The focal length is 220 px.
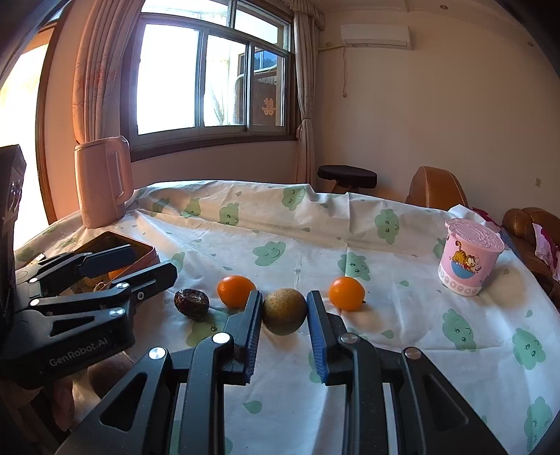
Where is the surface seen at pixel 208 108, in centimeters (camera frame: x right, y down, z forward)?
(-57.3, -102.4, 135.5)

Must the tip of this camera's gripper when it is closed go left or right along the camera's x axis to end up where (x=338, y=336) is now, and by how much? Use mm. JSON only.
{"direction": "right", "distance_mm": 22}

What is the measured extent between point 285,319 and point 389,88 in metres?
2.555

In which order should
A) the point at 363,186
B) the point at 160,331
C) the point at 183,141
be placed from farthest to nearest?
the point at 363,186, the point at 183,141, the point at 160,331

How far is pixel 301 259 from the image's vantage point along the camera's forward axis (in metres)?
0.301

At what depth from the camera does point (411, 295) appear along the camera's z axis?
228 millimetres

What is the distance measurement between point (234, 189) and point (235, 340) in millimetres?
381

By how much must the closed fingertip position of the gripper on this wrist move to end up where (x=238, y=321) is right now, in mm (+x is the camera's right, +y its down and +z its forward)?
(-21, 0, -38)

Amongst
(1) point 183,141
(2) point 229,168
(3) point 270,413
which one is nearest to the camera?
(3) point 270,413

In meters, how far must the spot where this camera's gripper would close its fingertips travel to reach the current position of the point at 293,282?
0.126

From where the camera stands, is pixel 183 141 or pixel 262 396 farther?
pixel 183 141

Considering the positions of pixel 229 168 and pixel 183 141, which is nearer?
pixel 183 141

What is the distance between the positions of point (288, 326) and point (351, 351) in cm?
4.5

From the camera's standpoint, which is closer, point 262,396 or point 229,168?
point 262,396

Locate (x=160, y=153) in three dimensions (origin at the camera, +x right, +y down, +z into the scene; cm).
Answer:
(-75.5, -54.3, 109.5)

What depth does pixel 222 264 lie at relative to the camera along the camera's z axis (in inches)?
11.07

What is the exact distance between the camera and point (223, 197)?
1.361ft

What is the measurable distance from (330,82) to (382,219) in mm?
2483

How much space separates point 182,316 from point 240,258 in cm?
12.4

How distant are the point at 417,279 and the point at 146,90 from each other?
159.4cm

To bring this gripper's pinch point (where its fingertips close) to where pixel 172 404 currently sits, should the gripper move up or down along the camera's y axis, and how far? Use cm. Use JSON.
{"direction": "down", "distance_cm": 2.1}

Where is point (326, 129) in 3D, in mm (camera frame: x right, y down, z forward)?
(516, -1321, 2266)

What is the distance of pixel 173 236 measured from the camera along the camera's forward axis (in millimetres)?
337

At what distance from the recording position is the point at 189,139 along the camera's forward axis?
1.260 m

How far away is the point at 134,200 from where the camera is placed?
472 millimetres

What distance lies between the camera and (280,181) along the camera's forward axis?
2178 mm

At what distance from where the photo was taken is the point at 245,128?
5.640 feet
